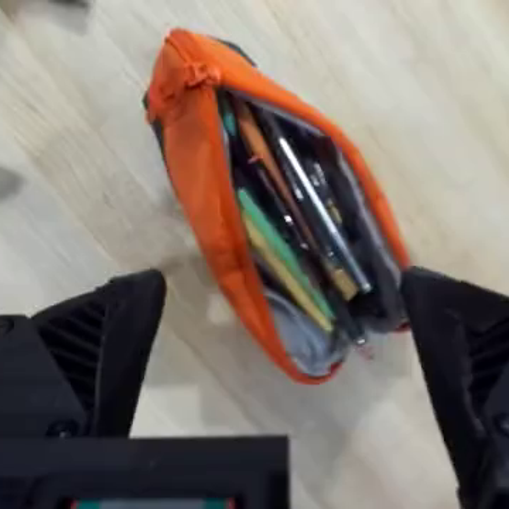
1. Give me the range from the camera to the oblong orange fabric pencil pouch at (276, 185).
around 12.9 inches
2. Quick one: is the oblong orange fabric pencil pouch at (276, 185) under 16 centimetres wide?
yes
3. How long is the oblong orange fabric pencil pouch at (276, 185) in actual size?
around 8.5 inches
